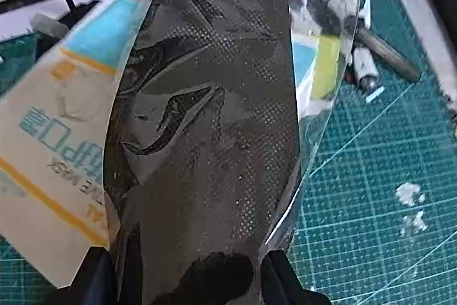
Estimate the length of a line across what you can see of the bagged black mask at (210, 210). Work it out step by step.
Physical size ≈ 5.3 cm
Edges: (108, 205), (276, 214)
Size in pixels = √((276 - 108)² + (214 - 205)²) = 168 px
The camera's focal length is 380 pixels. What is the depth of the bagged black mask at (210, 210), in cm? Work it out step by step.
Depth = focal length · physical size / size in pixels = 380 · 5.3 / 168 = 12.0 cm
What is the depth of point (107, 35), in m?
0.21
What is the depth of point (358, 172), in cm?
25.1
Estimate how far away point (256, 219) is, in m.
0.12
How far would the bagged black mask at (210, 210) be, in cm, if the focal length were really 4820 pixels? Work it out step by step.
Depth = focal length · physical size / size in pixels = 4820 · 5.3 / 168 = 152.1 cm
